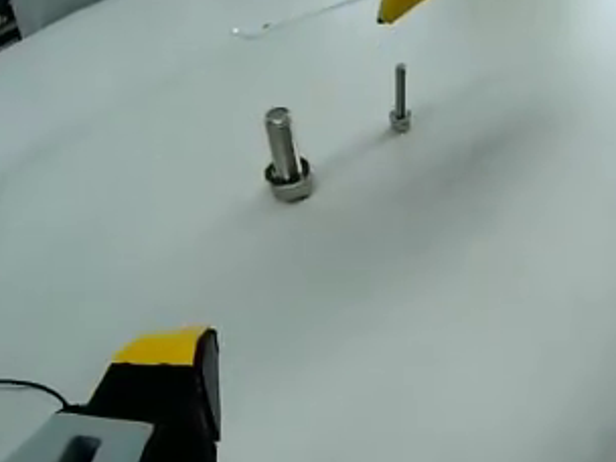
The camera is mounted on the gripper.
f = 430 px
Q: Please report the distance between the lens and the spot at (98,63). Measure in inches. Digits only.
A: 22.2
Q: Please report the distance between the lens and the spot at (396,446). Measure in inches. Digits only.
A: 7.5
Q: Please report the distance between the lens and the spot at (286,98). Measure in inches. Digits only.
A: 16.4
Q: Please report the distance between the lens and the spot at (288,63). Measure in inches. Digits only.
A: 18.6
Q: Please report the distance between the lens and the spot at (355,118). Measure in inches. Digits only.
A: 14.9
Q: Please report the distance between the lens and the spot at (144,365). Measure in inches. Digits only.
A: 3.8
